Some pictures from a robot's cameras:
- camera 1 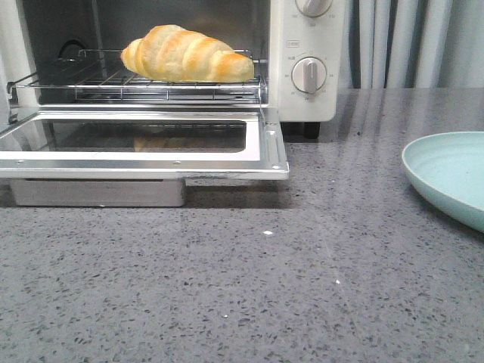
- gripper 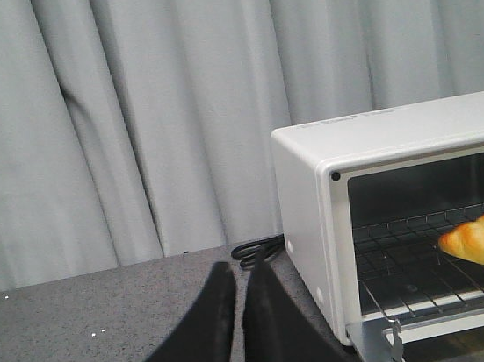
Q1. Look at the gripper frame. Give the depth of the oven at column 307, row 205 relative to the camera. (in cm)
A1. 41.5

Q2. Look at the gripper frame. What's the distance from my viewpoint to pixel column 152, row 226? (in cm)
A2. 70.1

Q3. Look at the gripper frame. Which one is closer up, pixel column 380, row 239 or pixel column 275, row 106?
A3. pixel column 380, row 239

